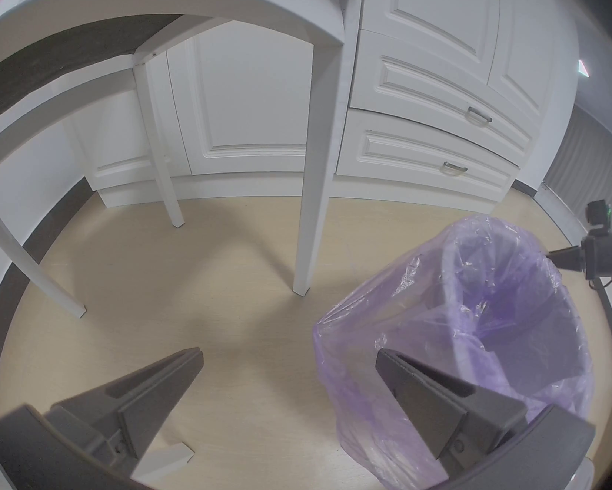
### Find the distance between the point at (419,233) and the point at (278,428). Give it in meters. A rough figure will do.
0.57 meters

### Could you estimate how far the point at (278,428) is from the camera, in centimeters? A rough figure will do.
19 centimeters

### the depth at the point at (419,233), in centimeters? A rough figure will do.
53 centimeters

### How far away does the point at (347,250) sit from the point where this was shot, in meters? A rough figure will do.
0.44 meters

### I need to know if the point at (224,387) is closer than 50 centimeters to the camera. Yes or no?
Yes

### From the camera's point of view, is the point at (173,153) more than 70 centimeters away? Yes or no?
No

